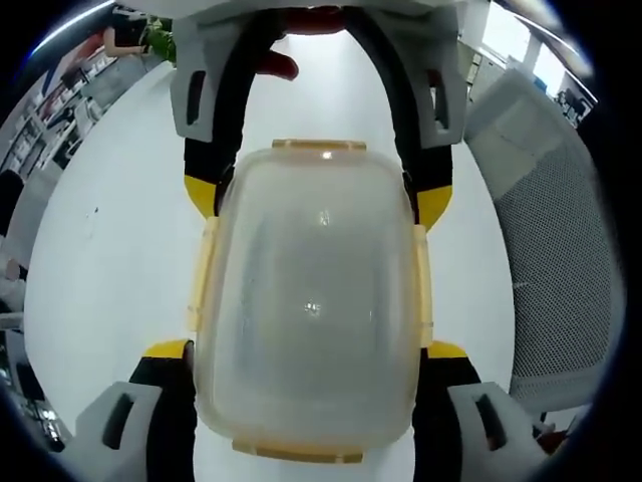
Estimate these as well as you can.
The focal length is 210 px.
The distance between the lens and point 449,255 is 17.0 centimeters.
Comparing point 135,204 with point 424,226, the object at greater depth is point 135,204.
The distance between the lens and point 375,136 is 23.2 centimeters.
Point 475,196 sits 19.7 centimeters from the camera.
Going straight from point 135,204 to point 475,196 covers 43.5 centimeters.
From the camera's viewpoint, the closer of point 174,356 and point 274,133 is point 174,356.
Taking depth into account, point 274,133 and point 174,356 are 25.1 centimeters apart.
